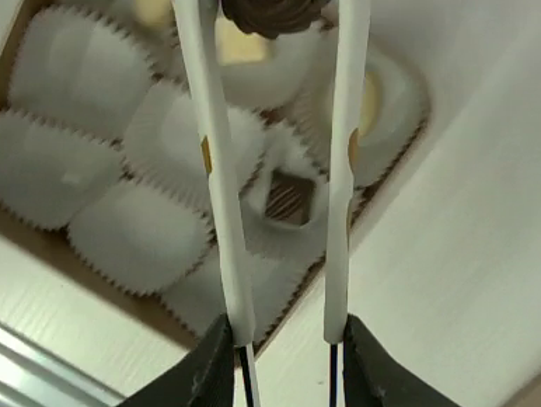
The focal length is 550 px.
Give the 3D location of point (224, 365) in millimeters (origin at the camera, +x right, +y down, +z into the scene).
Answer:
(-9, 32, 106)

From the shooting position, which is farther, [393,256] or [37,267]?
[37,267]

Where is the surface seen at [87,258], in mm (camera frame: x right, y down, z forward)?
(-103, 32, 312)

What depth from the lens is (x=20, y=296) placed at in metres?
0.361

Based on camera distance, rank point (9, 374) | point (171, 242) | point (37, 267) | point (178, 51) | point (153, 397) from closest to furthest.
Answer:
point (153, 397) < point (178, 51) < point (171, 242) < point (37, 267) < point (9, 374)

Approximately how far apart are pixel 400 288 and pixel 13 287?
0.816ft

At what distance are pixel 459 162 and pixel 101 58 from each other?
19.7 centimetres

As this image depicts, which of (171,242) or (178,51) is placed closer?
(178,51)

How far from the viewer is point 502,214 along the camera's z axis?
306 mm

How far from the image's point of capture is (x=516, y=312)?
0.321 metres

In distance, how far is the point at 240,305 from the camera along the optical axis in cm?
13.2

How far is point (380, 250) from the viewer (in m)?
0.321

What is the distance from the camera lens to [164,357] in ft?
1.180

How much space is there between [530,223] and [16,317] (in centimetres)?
33.1

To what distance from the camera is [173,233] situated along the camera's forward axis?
0.310 m

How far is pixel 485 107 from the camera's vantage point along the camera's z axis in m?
0.293

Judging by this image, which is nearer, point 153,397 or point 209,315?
point 153,397

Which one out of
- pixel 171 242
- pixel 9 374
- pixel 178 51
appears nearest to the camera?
pixel 178 51

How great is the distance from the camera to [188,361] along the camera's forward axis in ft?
0.360

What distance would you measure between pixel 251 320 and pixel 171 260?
0.182m

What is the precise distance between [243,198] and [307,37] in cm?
8.8

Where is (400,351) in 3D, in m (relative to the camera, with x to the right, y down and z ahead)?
(0.082, 0.094, 0.337)

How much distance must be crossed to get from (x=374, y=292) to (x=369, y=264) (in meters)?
0.019
